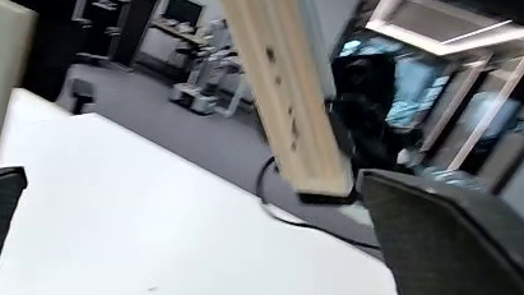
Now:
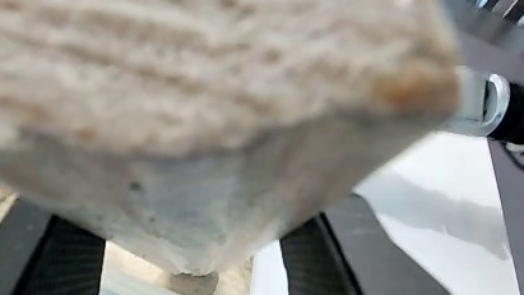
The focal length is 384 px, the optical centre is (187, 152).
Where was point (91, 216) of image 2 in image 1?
moved
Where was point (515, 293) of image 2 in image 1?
out of view
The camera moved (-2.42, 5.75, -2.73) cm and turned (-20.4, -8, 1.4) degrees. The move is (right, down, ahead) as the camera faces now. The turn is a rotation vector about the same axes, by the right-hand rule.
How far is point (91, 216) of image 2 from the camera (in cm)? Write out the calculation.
In image 1: it moved, so can't triangulate
Depth by eye ≈ 6.3 cm
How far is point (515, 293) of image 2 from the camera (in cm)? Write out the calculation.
In image 1: out of view, so can't triangulate
Depth by eye ≈ 35.2 cm
